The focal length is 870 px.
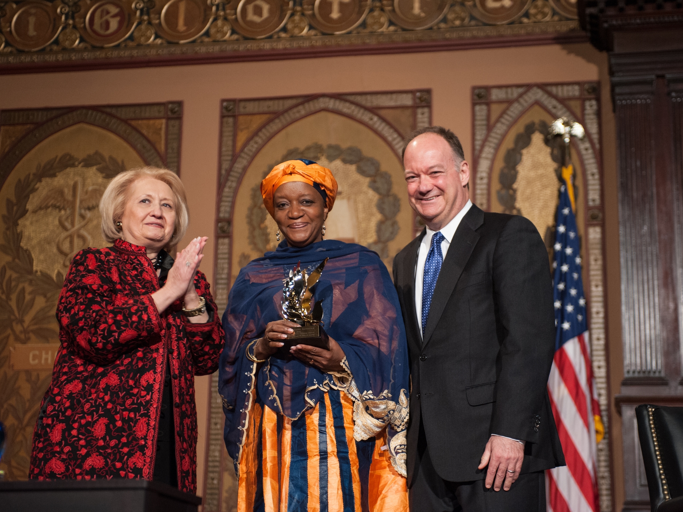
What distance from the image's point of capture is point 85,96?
219 inches

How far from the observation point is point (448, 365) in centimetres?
260

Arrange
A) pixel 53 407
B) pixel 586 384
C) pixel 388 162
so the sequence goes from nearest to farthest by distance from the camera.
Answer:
pixel 53 407
pixel 586 384
pixel 388 162

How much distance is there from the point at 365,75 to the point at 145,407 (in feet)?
10.7

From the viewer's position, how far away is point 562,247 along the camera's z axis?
15.2ft

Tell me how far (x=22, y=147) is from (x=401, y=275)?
3.53 metres

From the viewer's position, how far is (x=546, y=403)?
2.59 meters

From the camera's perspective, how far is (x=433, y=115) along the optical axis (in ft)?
17.0

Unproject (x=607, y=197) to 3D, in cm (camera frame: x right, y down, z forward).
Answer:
(150, -33, 491)

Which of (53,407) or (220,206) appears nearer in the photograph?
(53,407)

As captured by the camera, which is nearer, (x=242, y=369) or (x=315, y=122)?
(x=242, y=369)

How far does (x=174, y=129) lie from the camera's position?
17.7 feet

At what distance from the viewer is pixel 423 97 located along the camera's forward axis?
5.20m

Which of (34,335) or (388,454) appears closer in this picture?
(388,454)

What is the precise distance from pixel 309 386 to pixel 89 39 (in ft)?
12.3

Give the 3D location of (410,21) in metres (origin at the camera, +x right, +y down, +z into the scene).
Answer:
(0.42, -1.43, 5.31)

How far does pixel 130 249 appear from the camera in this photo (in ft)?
9.20

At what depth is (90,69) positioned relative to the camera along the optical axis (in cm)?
559

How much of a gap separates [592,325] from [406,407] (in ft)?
7.80

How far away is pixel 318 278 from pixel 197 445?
275 cm

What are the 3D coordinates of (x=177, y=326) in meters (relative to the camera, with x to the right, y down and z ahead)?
(-0.52, 0.22, 2.75)

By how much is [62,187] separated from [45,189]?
11 centimetres

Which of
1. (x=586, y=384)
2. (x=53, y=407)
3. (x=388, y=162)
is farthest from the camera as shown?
(x=388, y=162)
